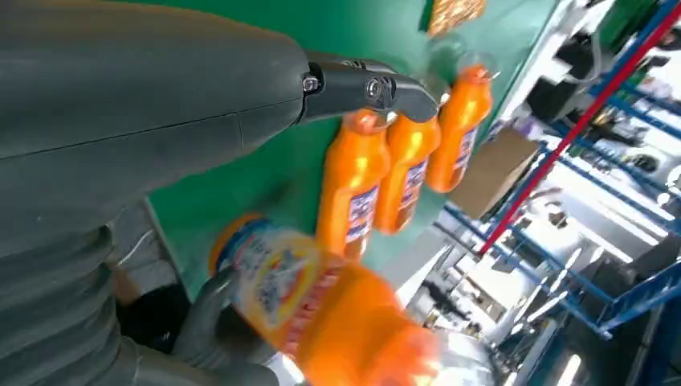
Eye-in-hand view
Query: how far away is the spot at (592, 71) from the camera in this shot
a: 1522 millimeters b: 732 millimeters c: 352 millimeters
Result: b
